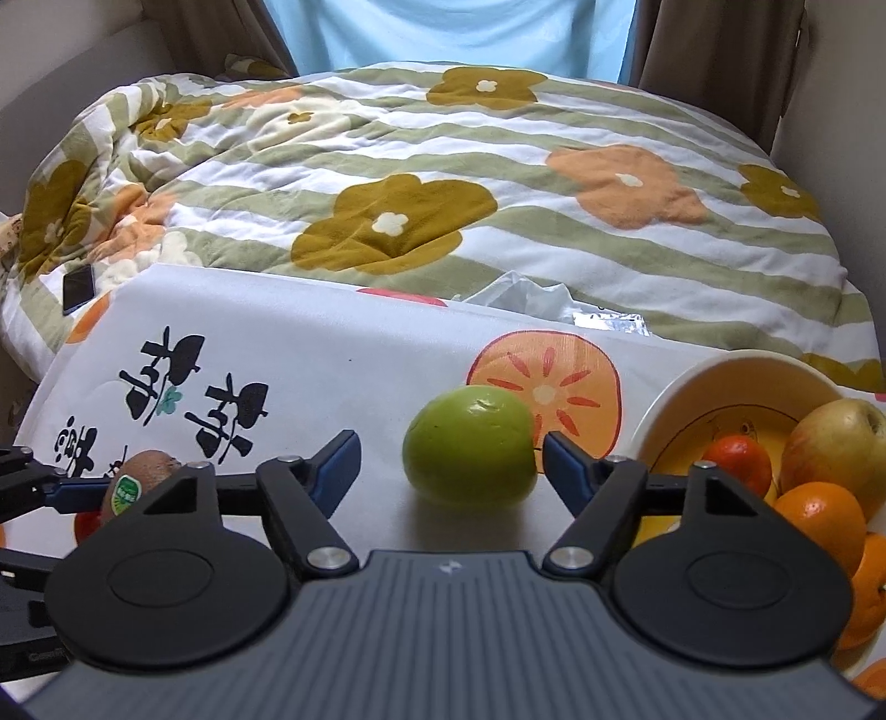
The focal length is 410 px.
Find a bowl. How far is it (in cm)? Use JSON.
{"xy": [755, 393], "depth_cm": 17.9}
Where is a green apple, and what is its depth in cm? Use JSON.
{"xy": [469, 453], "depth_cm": 14.7}
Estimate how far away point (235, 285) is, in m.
0.264
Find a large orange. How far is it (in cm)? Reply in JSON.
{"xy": [567, 381], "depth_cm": 21.1}
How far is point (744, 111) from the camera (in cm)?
90.2
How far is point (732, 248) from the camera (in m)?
0.541
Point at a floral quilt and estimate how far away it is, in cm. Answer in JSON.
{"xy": [420, 178], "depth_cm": 63.6}
